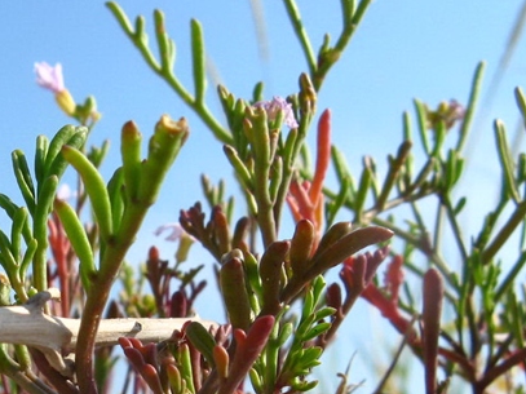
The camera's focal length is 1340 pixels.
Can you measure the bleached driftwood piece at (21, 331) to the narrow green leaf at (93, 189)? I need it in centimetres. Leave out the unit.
3.4
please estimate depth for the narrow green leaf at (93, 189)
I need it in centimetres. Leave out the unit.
27.4
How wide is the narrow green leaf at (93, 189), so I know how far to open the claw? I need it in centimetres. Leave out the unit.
0.4
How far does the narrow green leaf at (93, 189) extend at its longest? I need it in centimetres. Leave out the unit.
2.0
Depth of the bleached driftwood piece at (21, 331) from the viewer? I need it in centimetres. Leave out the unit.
28.3
